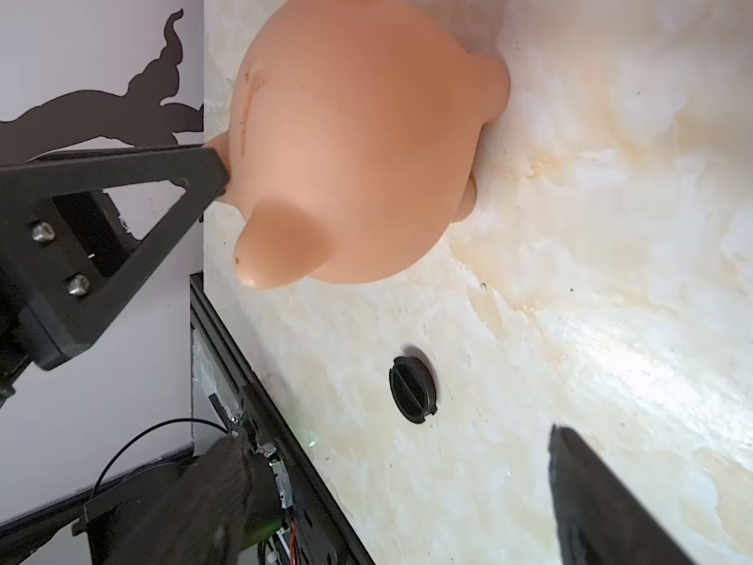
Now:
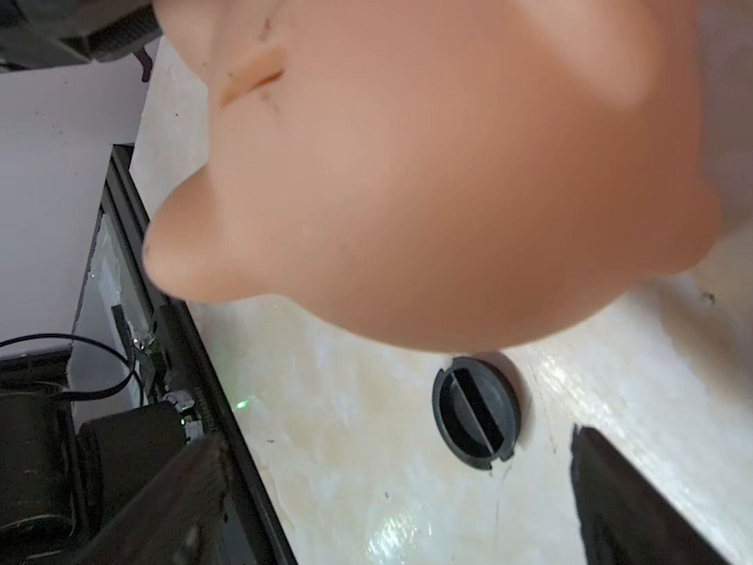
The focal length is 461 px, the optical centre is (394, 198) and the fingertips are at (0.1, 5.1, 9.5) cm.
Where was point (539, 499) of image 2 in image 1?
[452, 431]
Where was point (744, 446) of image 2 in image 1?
[516, 362]
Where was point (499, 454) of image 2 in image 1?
[427, 410]
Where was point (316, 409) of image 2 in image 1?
[345, 424]
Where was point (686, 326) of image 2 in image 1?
[479, 303]
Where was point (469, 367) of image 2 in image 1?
[404, 362]
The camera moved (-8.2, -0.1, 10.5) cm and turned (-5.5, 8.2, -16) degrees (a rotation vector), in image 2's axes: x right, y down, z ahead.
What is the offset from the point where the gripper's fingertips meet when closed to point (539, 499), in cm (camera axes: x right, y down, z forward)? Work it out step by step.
Match in image 1: (452, 431)
Lens distortion: small
With the camera's turn undone = (452, 431) rotated by (5.5, -8.2, 16) degrees = (328, 376)
Parallax in x = 328 - 539 = -211 px
Pixels from centre = 328 - 394 = -66 px
Depth = (focal length * move right - pixels from centre * move ahead) / parallax = (461 * (-8.2) - (-66) * 10.5) / (-211) = (-3780.2 - (-693)) / (-211) = -3087.2 / (-211) = 14.6 cm
Right of the camera: about 4.6 cm
Down from the camera: about 8.9 cm
Offset = (right, down, depth) - fingertips = (4.6, 8.9, 14.6) - (0.1, 5.1, 9.5) = (4.5, 3.8, 5.1) cm
Is that point where the fingertips would close? no
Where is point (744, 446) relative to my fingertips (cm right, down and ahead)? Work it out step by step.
Match in image 1: (516, 362)
Lens distortion: small
With the camera's turn undone = (516, 362) rotated by (5.5, -8.2, 16) degrees = (405, 328)
Parallax in x = 405 - 744 = -339 px
Pixels from centre = 405 - 394 = 11 px
Depth = (focal length * move right - pixels from centre * move ahead) / parallax = (461 * (-8.2) - 11 * 10.5) / (-339) = (-3780.2 - 115.5) / (-339) = -3895.7 / (-339) = 11.5 cm
Right of the camera: about 8.7 cm
Down from the camera: about 5.8 cm
Offset = (right, down, depth) - fingertips = (8.7, 5.8, 11.5) - (0.1, 5.1, 9.5) = (8.6, 0.7, 2.0) cm
Is that point where the fingertips would close? no
